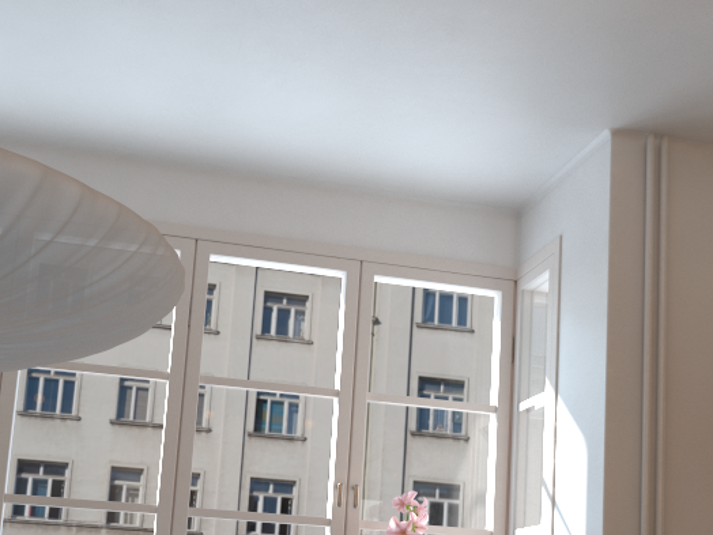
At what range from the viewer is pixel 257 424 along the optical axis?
58.5 m

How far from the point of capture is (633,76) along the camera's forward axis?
4.04 metres

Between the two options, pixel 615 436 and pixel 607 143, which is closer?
pixel 615 436

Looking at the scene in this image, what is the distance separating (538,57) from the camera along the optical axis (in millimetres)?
3963

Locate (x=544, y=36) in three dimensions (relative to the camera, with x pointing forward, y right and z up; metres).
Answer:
(3.82, 0.59, 0.71)

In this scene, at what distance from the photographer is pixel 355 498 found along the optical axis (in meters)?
4.77

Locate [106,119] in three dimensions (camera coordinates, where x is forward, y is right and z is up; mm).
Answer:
(4672, -937, 550)

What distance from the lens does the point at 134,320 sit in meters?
2.41

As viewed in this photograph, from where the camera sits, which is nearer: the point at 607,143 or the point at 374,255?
the point at 607,143

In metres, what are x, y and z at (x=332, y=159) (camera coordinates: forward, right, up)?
(4.91, -0.09, 0.42)

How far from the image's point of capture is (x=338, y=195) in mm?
5171

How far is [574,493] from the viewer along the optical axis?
14.1ft

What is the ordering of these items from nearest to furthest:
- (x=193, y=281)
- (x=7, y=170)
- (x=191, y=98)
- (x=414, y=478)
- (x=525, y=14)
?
(x=7, y=170) < (x=525, y=14) < (x=191, y=98) < (x=193, y=281) < (x=414, y=478)

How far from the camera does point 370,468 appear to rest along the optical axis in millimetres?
55029

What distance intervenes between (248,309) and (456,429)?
12398 millimetres

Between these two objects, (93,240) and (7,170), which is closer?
(7,170)

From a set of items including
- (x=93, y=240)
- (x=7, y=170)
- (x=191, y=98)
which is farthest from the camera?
(x=191, y=98)

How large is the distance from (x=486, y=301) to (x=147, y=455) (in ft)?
59.1

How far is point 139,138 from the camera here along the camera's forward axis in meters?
4.83

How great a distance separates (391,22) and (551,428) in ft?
5.58

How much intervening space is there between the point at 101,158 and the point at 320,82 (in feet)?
3.88

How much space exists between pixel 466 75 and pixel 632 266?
0.91 metres

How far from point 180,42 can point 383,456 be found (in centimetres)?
5200
